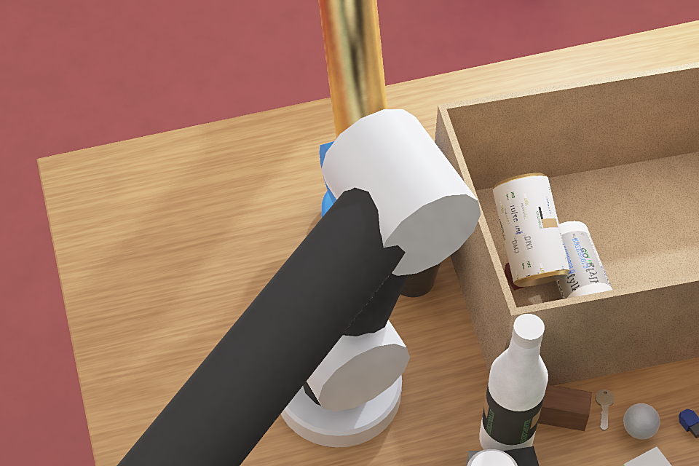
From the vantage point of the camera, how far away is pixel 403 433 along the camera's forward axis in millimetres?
1514

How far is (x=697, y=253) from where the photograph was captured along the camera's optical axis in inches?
65.35

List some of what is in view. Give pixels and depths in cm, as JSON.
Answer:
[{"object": "ball", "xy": [641, 421], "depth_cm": 148.2}, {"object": "key", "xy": [604, 405], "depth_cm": 153.3}]

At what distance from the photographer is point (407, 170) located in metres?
1.25

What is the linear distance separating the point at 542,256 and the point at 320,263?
40.2 cm

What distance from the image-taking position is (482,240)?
4.842 ft

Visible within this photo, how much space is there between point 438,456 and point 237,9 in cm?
164.7

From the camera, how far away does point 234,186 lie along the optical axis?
67.80 inches

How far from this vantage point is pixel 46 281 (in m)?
2.50

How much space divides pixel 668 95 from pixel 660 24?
1.32 metres

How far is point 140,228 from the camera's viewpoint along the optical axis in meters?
1.68

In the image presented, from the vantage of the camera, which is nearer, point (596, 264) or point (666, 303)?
point (666, 303)

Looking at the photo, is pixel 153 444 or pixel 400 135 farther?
pixel 400 135

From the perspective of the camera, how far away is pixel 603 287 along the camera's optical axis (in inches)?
61.53

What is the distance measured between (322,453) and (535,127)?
47.4 centimetres

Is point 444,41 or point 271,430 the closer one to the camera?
point 271,430

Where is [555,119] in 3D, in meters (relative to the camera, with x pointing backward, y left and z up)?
(-1.636, -0.250, 0.138)

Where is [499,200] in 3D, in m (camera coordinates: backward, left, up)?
(-1.573, -0.174, 0.038)
